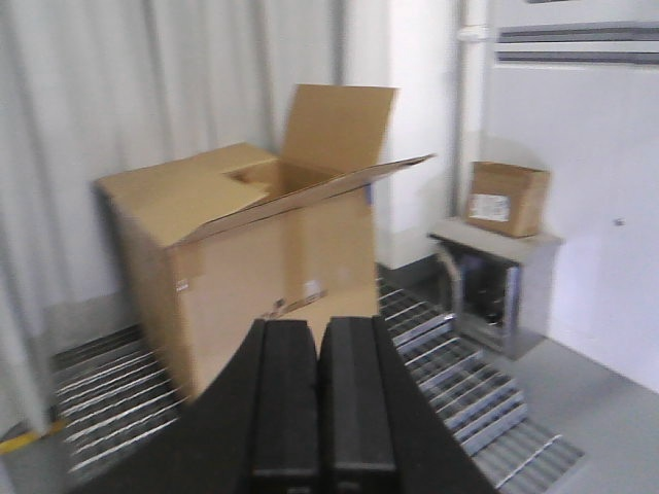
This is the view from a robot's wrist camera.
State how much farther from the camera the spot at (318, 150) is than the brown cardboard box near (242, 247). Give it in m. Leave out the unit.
0.35
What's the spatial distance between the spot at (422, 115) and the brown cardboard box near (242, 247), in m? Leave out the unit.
1.04
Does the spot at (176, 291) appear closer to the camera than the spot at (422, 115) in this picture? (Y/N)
Y
